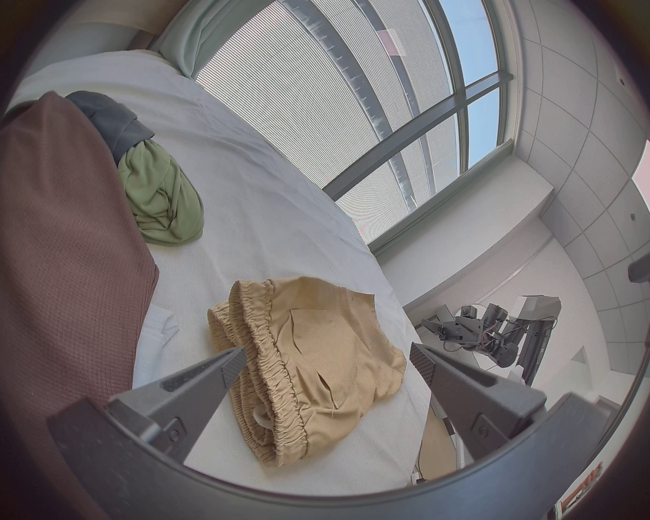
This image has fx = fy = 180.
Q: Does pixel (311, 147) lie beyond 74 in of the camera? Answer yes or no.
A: no
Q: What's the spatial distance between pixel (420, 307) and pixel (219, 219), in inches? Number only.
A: 103.7
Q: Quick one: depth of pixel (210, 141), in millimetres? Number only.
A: 313
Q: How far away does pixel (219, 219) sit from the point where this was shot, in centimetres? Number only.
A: 23.4
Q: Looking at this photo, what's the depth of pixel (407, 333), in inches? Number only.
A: 30.2
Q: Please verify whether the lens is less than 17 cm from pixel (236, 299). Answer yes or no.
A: yes
